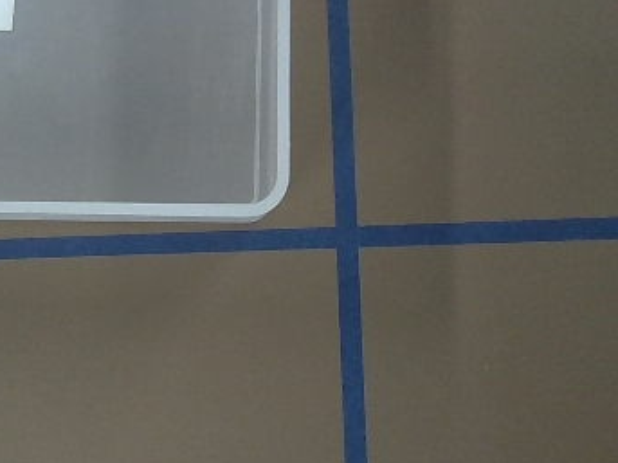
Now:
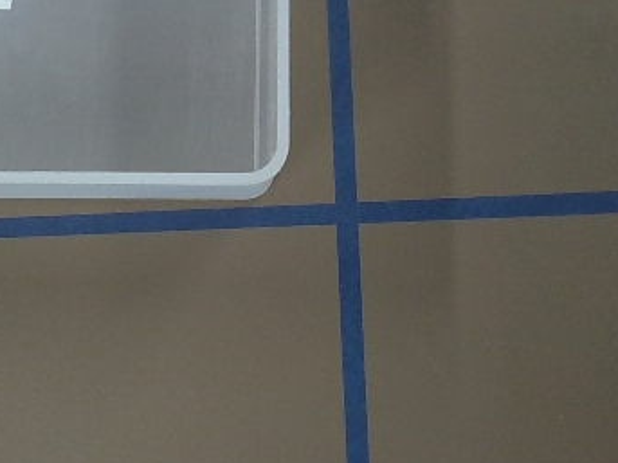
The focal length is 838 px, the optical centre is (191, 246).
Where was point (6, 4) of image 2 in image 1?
[7, 25]
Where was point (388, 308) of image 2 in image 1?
[388, 332]
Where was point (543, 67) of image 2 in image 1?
[543, 92]
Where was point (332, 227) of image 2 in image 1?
[332, 251]
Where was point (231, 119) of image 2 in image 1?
[232, 142]
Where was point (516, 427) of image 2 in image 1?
[514, 452]
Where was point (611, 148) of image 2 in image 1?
[611, 174]
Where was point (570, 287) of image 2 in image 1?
[569, 312]
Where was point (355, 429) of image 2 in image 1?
[355, 453]
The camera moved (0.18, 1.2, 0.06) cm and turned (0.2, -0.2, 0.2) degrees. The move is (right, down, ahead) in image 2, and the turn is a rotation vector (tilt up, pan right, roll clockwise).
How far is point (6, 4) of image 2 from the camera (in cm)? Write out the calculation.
Match in image 1: (7, 25)
Lens distortion: small
With the camera's turn undone = (7, 25) rotated by (-0.2, 0.2, -0.2) degrees = (9, 29)
Parallax in y = 29 - 4 = 25 px
Pixels from centre = 29 - 246 = -217 px
Depth = (focal length × move down - pixels from centre × move ahead) / parallax = (838 × 1.2 - (-217) × 0.06) / 25 = (1005.6 - (-13.02)) / 25 = 1018.62 / 25 = 40.7 cm
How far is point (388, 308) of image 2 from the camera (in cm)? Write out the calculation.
Match in image 1: (388, 332)
Lens distortion: small
With the camera's turn undone = (388, 332) rotated by (-0.2, 0.2, -0.2) degrees = (391, 334)
Parallax in y = 334 - 308 = 26 px
Pixels from centre = 334 - 246 = 88 px
Depth = (focal length × move down - pixels from centre × move ahead) / parallax = (838 × 1.2 - 88 × 0.06) / 26 = (1005.6 - 5.28) / 26 = 1000.32 / 26 = 38.5 cm
